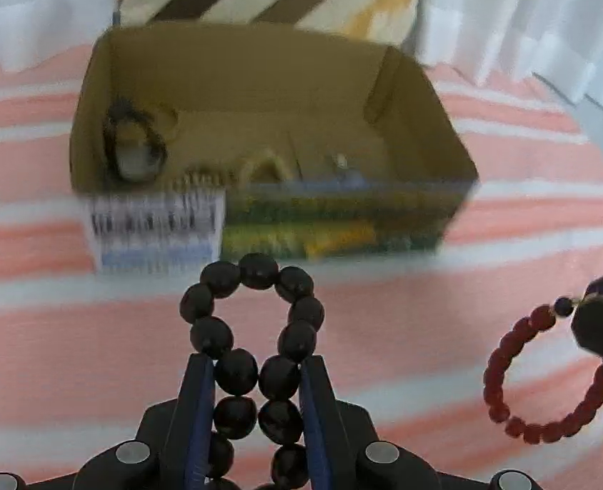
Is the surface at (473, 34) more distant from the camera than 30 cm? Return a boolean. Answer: True
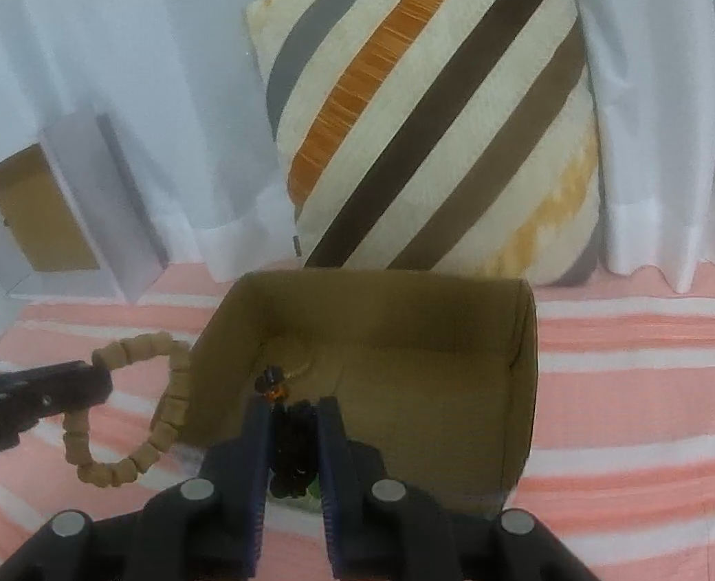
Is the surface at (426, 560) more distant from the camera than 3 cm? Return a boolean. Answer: True
